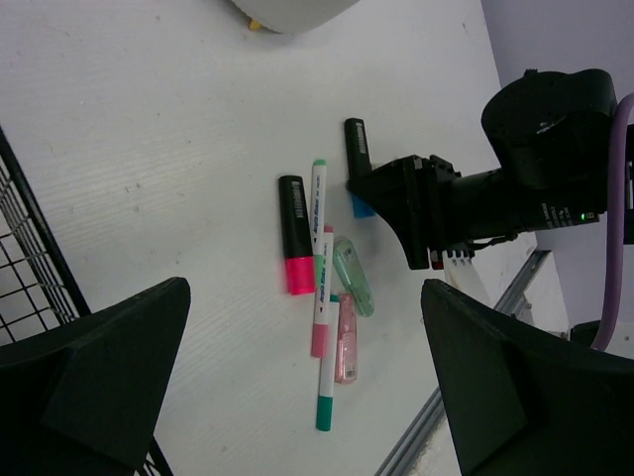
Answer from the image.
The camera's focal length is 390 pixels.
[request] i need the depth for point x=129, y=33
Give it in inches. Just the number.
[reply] 10.3
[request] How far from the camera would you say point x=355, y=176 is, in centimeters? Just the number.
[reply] 39.7
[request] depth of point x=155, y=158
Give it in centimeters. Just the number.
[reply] 26.8
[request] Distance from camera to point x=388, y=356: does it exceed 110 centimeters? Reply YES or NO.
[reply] NO.
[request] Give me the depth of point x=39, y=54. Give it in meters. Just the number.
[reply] 0.226
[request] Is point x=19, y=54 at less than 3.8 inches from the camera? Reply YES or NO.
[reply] NO.
